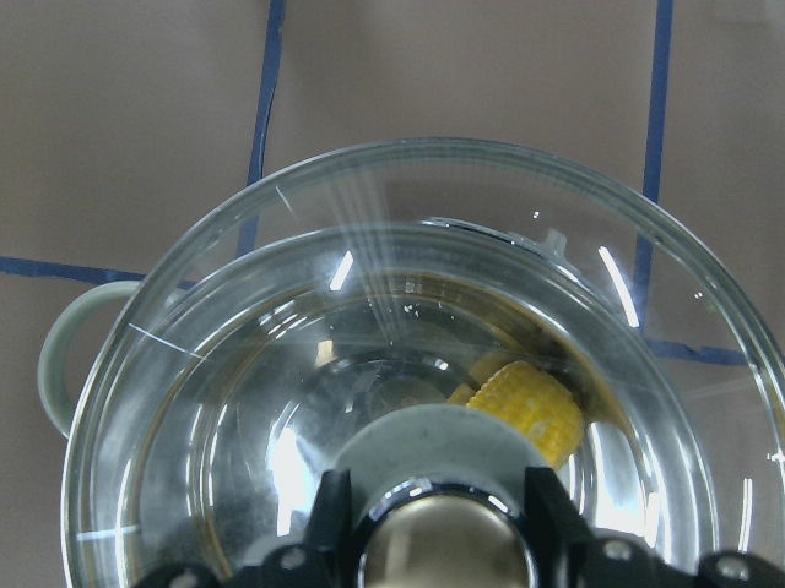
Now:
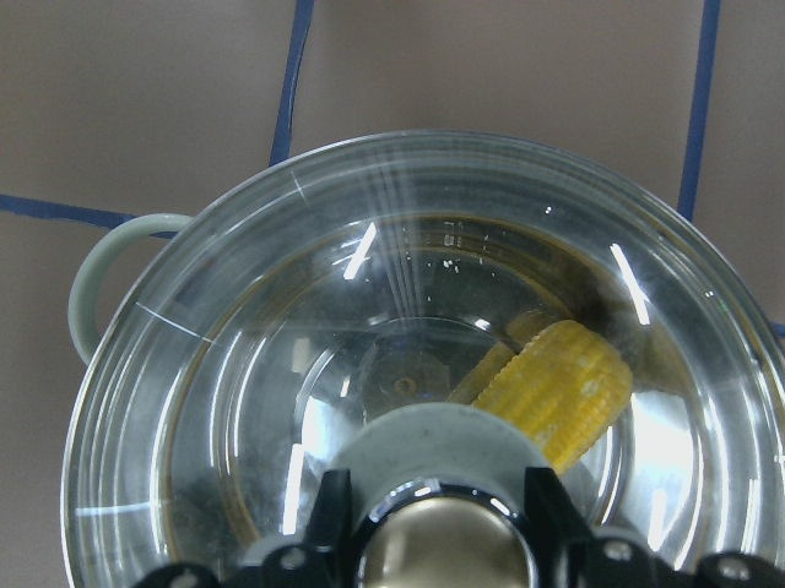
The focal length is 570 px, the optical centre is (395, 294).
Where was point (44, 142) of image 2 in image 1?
[32, 205]
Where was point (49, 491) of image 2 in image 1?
[43, 538]
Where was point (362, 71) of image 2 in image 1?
[328, 124]
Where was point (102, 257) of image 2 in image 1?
[66, 325]
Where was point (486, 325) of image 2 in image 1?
[449, 367]
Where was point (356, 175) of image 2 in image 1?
[297, 240]
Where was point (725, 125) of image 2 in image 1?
[684, 157]
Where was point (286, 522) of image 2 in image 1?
hidden
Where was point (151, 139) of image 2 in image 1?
[130, 197]
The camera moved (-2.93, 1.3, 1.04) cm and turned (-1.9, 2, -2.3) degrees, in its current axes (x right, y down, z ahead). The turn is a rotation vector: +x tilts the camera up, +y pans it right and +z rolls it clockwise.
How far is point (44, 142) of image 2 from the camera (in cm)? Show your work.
Same point in image 1: (32, 205)
Lens distortion: small
Corrected for the turn = (32, 205) rotated by (1.9, -2, 2.3) degrees = (5, 168)
Disparity in x = 5 − 44 = -39 px
Pixels from centre = 5 − 395 = -390 px
Depth = (focal length × move right − pixels from centre × move ahead) ÷ disparity = (570 × (-2.93) − (-390) × 1.04) ÷ (-39) = (-1670.1 − (-405.6)) ÷ (-39) = -1264.5 ÷ (-39) = 32.4 cm
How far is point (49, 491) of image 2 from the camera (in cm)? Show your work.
Same point in image 1: (43, 538)
Lens distortion: small
Corrected for the turn = (43, 538) rotated by (1.9, -2, 2.3) degrees = (11, 506)
Disparity in x = 11 − 49 = -38 px
Pixels from centre = 11 − 395 = -384 px
Depth = (focal length × move right − pixels from centre × move ahead) ÷ disparity = (570 × (-2.93) − (-384) × 1.04) ÷ (-38) = (-1670.1 − (-399.36)) ÷ (-38) = -1270.74 ÷ (-38) = 33.4 cm
